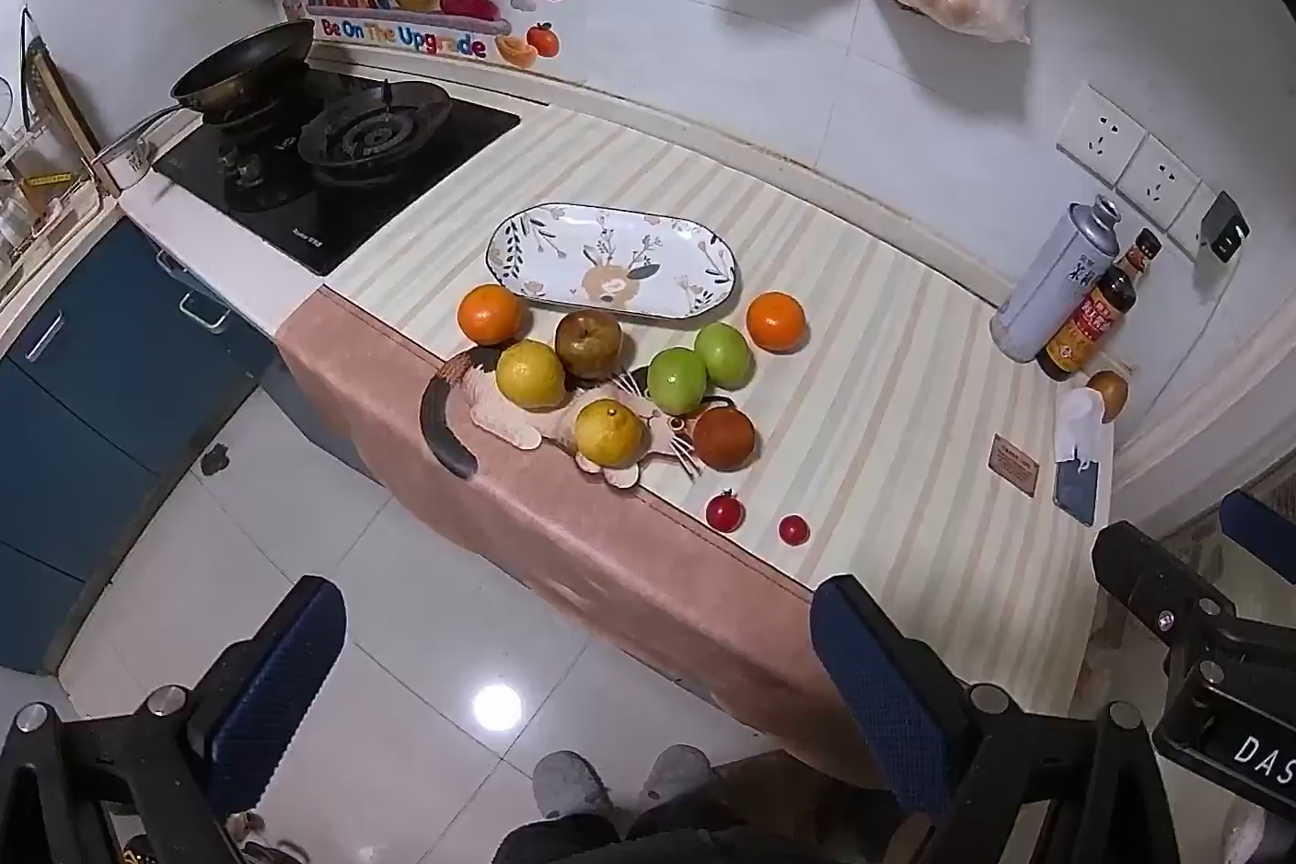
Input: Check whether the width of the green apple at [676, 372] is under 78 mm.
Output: yep
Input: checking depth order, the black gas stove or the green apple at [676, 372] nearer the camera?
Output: the green apple
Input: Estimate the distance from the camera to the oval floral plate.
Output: roughly 639 mm
